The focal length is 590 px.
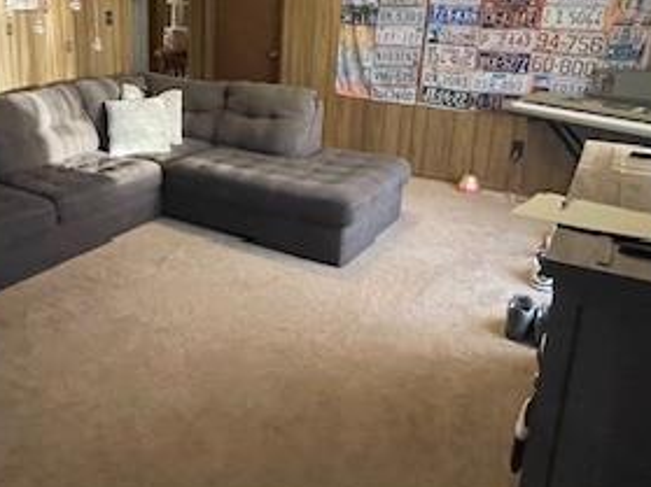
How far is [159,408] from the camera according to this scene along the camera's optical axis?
214 cm

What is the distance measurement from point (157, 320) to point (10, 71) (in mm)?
2171

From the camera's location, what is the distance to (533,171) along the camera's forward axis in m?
4.70

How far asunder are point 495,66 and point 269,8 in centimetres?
199

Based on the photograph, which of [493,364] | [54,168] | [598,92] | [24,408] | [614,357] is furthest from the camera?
[598,92]

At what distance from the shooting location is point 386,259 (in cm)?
349

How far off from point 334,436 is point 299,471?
0.21 metres

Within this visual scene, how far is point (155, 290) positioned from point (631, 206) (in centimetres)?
196

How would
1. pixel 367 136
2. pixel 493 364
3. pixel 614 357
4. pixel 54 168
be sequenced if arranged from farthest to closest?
pixel 367 136 > pixel 54 168 > pixel 493 364 > pixel 614 357

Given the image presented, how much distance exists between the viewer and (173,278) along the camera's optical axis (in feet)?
9.93

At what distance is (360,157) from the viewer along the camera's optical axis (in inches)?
156

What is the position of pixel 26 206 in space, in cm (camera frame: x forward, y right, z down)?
(276, -150, -18)

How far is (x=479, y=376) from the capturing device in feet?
8.51

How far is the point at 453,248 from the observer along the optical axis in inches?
147

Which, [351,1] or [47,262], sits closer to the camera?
[47,262]

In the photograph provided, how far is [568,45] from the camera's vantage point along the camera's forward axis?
4.29 meters

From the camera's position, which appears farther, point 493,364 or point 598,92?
point 598,92

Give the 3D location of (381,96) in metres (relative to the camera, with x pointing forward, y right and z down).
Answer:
(4.95, 0.42, -1.23)

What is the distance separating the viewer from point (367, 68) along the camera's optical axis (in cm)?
490

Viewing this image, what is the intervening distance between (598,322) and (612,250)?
179 millimetres

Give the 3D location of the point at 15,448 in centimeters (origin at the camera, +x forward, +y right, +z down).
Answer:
(187, -100, 66)

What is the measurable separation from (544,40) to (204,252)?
2.78 metres
